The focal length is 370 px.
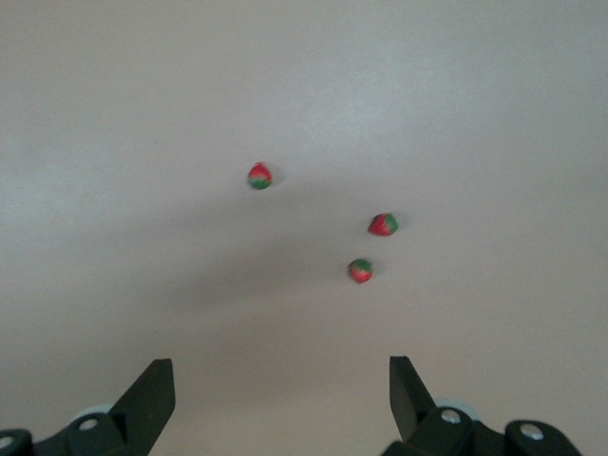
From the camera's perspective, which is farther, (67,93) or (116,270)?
(116,270)

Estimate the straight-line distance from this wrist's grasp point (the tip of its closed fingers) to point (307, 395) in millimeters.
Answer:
479

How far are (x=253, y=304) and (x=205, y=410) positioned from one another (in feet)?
0.684

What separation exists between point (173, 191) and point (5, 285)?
12.15 inches

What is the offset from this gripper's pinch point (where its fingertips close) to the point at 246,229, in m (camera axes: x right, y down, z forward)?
(-0.076, -0.060, 0.372)

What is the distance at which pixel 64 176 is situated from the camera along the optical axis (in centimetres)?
52.3

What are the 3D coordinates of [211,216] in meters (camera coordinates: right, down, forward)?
(-0.137, -0.019, 0.532)

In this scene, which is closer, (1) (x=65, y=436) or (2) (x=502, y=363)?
(1) (x=65, y=436)

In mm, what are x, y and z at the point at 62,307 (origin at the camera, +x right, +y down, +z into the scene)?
(-380, 121, 567)

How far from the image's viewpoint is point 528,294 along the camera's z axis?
0.550 metres

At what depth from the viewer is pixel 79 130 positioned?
1.667 feet

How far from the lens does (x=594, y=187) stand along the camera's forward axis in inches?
20.15

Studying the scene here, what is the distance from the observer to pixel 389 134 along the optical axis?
503 mm

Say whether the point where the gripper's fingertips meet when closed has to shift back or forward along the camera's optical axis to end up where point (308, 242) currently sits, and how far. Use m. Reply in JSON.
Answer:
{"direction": "forward", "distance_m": 0.375}

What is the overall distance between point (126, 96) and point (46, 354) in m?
0.429

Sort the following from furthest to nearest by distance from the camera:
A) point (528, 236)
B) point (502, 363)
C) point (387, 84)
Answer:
point (502, 363) > point (528, 236) > point (387, 84)

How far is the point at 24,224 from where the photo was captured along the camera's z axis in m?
0.539

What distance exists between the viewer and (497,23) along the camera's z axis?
46.8cm

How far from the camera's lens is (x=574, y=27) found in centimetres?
46.7

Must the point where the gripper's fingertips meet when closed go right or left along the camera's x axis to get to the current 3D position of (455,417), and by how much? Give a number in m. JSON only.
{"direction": "right", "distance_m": 0.052}

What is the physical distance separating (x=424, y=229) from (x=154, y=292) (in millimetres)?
415

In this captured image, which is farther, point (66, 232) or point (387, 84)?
point (66, 232)

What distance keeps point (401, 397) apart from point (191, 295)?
0.480 m

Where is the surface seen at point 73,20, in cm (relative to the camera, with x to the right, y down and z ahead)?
(-30.5, -27.4, 47.7)

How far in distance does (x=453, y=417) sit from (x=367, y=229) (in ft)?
1.434

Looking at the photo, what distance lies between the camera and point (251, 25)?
0.475 m

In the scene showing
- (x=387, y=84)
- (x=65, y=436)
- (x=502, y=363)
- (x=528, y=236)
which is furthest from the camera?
(x=502, y=363)
